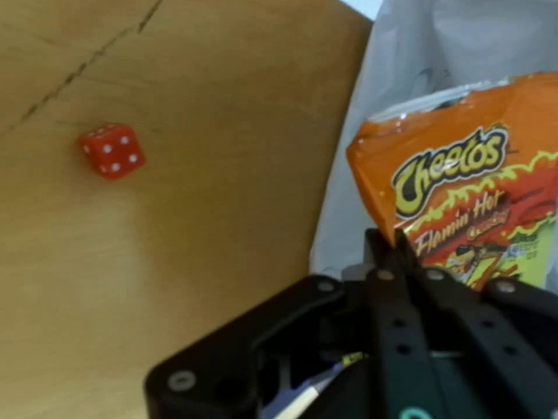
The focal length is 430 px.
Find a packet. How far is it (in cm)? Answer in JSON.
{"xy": [458, 155], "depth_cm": 15.0}
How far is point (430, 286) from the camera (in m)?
0.12
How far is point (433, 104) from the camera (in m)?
0.14
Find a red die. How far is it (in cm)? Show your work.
Pixel: (110, 146)
Opposite edges: (101, 127), (125, 175)
Span in pixels = sqrt((125 - 101)^2 + (175 - 127)^2) = 54 px
Physical span: about 1.9 cm
Depth = focal length * physical span / span in pixels = 430 * 1.9 / 54 = 15.1 cm
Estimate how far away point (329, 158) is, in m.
0.27
